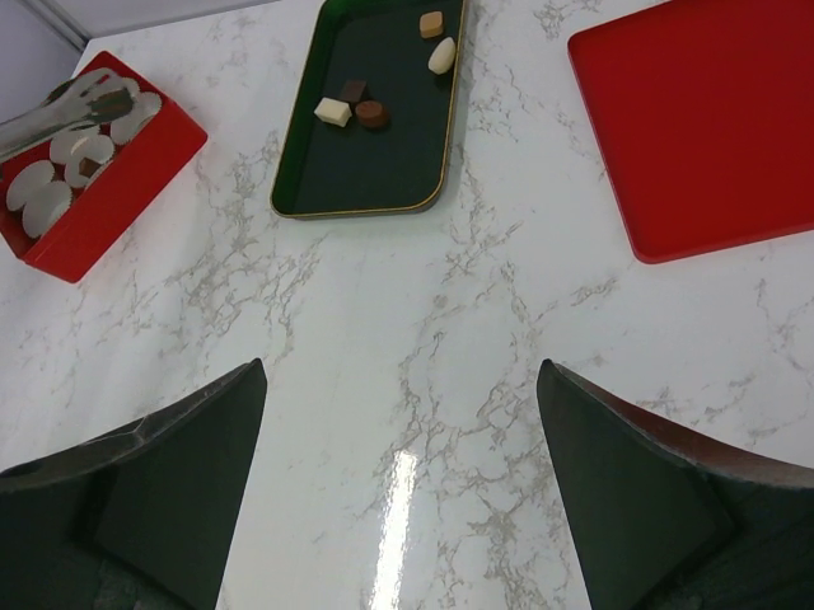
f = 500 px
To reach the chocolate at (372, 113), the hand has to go left.
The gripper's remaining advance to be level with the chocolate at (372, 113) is 39.5 cm.
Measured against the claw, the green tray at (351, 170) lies left.
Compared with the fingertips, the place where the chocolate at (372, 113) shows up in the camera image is higher.
